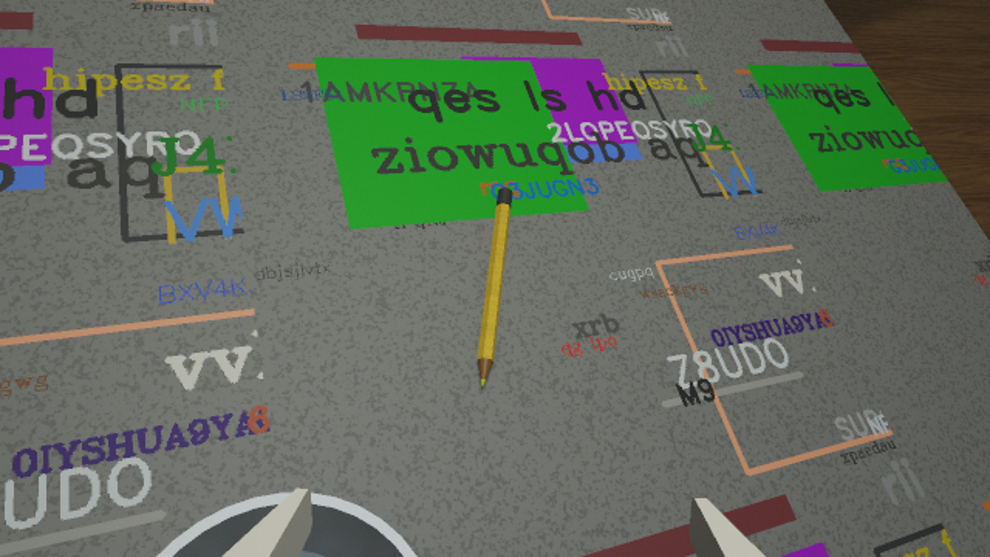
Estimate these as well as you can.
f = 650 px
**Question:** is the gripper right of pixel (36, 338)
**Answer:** yes

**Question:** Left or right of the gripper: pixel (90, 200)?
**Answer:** Left, I think.

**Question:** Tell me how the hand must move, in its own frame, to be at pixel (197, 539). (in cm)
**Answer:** Should be 8.4 centimetres left, 3.4 centimetres down and 3.8 centimetres forward.

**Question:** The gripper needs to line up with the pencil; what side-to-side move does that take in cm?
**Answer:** Looks like 0.6 centimetres left.

